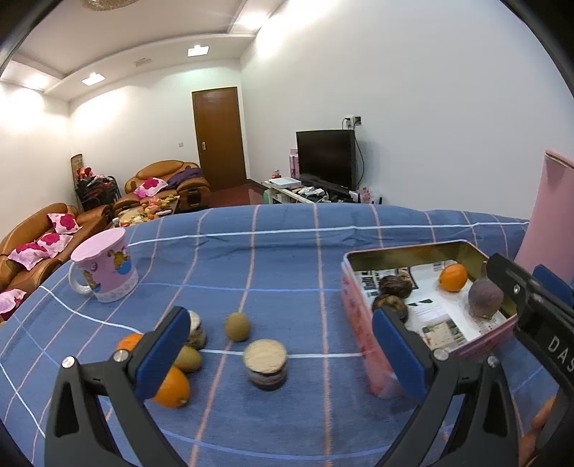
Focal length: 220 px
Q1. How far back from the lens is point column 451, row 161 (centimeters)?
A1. 83.6 cm

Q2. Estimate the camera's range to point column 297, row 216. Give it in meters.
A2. 0.316 m

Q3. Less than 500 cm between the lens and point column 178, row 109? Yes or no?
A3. yes

